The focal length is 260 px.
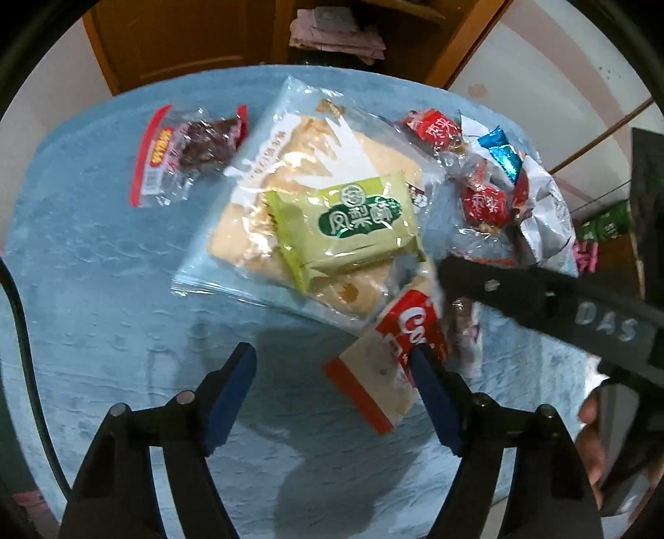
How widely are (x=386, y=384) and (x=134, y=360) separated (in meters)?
0.143

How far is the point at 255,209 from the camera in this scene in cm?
11.4

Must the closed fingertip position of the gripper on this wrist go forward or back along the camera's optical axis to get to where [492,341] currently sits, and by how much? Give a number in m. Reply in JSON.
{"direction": "forward", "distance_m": 0.025}

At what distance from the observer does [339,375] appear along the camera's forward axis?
12.6 centimetres

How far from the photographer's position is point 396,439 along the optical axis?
13.1 centimetres

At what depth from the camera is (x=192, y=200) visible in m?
0.136

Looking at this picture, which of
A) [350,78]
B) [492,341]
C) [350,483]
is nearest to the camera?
[350,483]

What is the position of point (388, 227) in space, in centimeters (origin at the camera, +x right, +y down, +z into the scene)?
(2.5, -2.3, 10.8)

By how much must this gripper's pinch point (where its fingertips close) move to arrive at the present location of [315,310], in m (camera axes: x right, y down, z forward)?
(-0.007, -0.019, 0.002)

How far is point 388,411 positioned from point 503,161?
0.726 feet

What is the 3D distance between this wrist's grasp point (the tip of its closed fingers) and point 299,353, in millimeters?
17

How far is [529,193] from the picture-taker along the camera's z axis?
0.148 metres

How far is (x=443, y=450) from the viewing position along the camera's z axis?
0.133 meters

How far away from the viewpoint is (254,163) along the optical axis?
115 millimetres

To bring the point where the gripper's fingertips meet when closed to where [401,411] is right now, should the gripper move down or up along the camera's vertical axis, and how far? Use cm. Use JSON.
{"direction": "down", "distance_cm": 3.6}

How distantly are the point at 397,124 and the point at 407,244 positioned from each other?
131 millimetres

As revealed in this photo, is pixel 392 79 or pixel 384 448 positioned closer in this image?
pixel 384 448

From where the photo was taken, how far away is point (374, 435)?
5.08 inches

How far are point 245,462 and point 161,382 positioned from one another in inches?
2.59

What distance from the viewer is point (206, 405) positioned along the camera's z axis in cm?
6.8

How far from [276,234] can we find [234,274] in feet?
0.116

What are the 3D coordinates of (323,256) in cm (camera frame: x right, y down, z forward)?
(-0.3, -1.0, 10.4)

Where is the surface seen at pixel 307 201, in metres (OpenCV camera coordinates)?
(-0.010, -0.034, 0.106)

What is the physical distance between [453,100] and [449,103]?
0.61 inches

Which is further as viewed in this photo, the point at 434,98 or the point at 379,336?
the point at 434,98

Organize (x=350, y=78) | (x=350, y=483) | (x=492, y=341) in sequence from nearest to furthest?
(x=350, y=483), (x=492, y=341), (x=350, y=78)

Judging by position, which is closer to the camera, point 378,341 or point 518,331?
point 378,341
